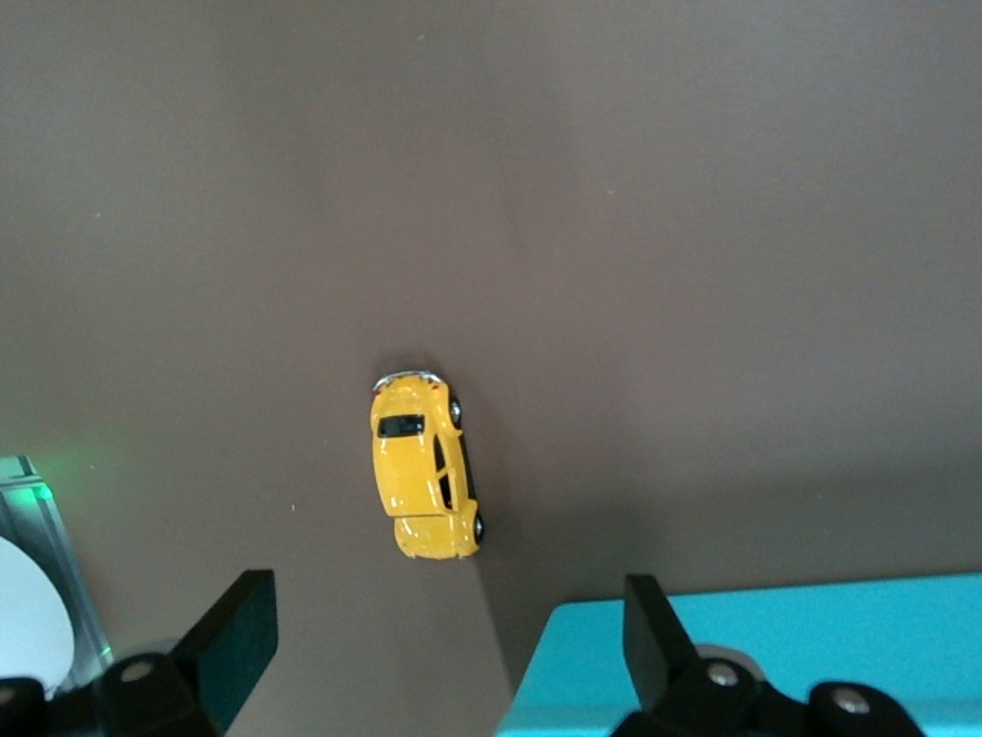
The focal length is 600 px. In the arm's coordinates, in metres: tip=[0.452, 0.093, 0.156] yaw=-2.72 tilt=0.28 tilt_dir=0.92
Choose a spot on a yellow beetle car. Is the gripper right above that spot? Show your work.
Yellow beetle car: at (424, 479)
Going straight down, the gripper lands at: (545, 411)
Offset right in the image ≈ -0.056 m
Offset up in the image ≈ -0.029 m
Image right, in the arm's axes = (cos(yaw), sin(yaw)) = (cos(-2.72), sin(-2.72)) = (-0.912, -0.409)
Image up, in the arm's axes = (-sin(yaw), cos(yaw)) = (0.409, -0.912)
Move = offset right * image right + offset up * image up = -0.056 * (-0.912, -0.409) + (-0.029) * (0.409, -0.912) = (0.039, 0.049) m
Target = tip + move = (0.452, 0.093) + (0.039, 0.049) = (0.491, 0.142) m
Length of the move = sqrt(0.039^2 + 0.049^2) = 0.063 m
Lined up (within 0.02 m)? 0.063 >= 0.02, so no
